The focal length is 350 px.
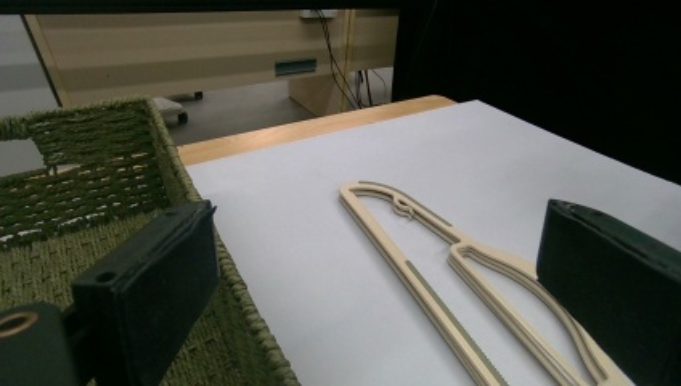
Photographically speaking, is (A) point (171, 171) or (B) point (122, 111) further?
(B) point (122, 111)

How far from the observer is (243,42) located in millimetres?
1422

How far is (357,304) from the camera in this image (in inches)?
11.54

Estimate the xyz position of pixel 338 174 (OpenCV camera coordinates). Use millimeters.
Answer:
(-4, -24, 456)

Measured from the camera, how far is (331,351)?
258mm

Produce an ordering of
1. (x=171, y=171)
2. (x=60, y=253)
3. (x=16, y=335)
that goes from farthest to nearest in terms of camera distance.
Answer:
1. (x=60, y=253)
2. (x=171, y=171)
3. (x=16, y=335)

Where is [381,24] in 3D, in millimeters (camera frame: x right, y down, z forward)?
(201, -832, 1719)

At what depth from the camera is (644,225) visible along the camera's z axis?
413 mm

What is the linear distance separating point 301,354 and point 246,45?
143.6 cm

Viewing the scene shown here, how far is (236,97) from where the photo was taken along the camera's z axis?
2216 mm

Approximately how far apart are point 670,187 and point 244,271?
0.59 m

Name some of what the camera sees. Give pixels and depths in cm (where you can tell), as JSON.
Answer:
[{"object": "hanger", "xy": [434, 258]}, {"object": "basket", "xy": [89, 172], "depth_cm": 31.6}]

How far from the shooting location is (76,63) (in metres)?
1.15

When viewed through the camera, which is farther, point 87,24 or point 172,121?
point 172,121

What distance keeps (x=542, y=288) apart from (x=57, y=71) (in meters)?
1.47

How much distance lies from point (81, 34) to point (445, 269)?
136.4 centimetres

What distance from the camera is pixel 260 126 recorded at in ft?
6.27

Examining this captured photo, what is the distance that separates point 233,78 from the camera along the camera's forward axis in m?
1.48
